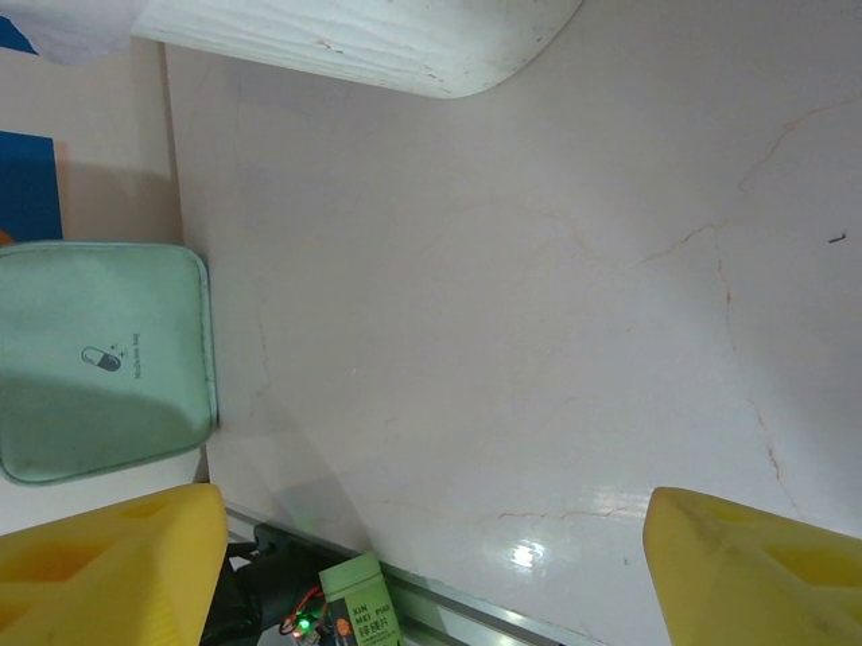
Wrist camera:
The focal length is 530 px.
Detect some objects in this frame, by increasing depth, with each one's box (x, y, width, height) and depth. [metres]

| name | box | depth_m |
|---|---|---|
| white plastic object | [132, 0, 450, 98] | 0.272 |
| green medicine bag | [0, 242, 217, 243] | 0.581 |
| blue card | [0, 131, 63, 114] | 0.660 |

